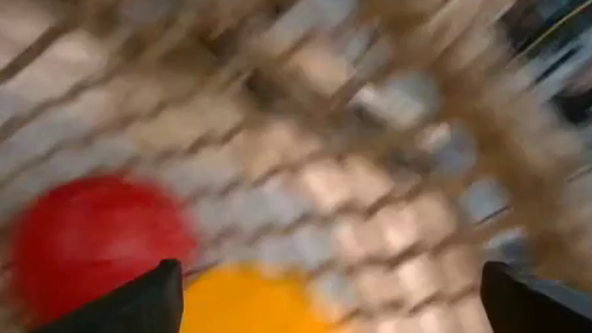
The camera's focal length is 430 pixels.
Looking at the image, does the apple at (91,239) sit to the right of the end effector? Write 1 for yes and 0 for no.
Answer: 0
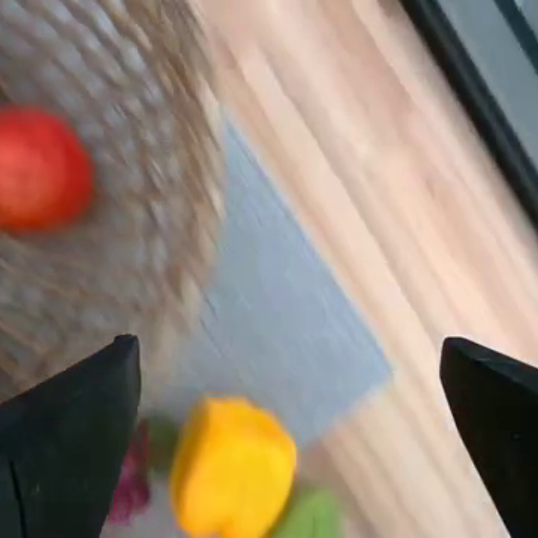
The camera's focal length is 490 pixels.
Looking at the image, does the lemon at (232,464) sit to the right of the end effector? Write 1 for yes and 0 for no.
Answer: 0
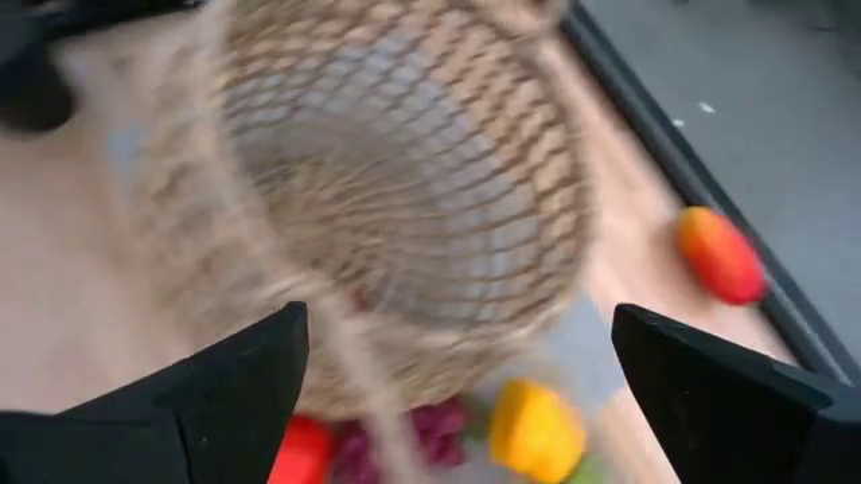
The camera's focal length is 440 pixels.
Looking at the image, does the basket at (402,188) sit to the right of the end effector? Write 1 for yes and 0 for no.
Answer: 0
